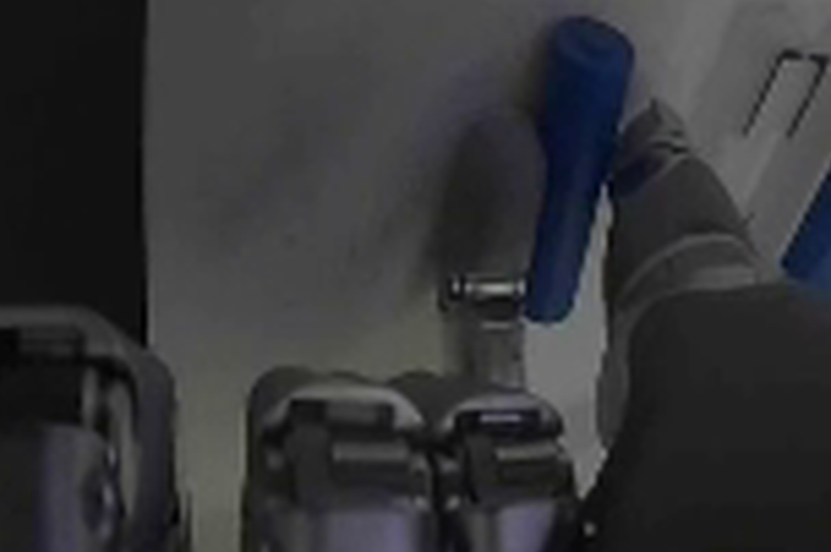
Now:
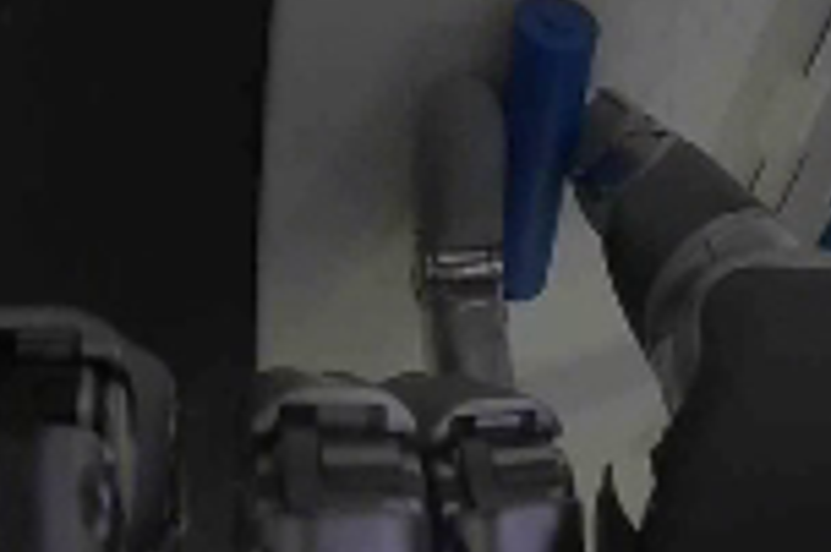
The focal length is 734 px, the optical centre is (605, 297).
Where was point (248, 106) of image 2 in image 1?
[139, 171]
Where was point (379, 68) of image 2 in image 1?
[278, 130]
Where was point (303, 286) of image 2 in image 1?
[208, 357]
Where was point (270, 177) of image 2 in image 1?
[165, 246]
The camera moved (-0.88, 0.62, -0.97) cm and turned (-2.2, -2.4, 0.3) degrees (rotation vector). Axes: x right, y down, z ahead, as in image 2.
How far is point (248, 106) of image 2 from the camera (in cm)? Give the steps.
Same point in image 1: (139, 171)
Lens distortion: too large to triangulate
Estimated depth ≈ 11.0 cm
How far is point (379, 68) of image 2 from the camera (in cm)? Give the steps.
Same point in image 1: (278, 130)
Lens distortion: too large to triangulate
Estimated depth ≈ 11.8 cm
